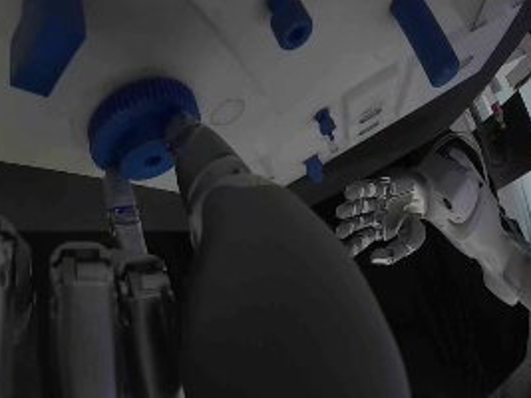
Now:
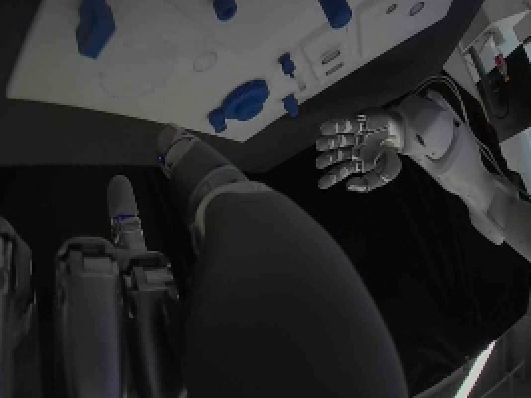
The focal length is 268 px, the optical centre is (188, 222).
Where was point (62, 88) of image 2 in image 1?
[13, 141]
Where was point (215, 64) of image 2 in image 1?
[240, 118]
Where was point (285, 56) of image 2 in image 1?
[322, 113]
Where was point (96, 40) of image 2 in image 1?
[47, 62]
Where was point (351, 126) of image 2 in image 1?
[374, 189]
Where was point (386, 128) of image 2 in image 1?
[411, 191]
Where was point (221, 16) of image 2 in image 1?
[284, 42]
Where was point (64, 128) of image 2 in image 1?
[26, 192]
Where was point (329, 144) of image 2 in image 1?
[351, 210]
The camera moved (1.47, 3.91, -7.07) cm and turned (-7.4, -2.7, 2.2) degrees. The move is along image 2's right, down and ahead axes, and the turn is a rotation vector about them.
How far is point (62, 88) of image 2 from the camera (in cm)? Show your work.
In image 1: (13, 141)
Lens distortion: too large to triangulate
Depth: about 18.3 cm
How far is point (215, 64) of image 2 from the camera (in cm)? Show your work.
In image 1: (240, 118)
Lens distortion: too large to triangulate
Depth: about 23.4 cm
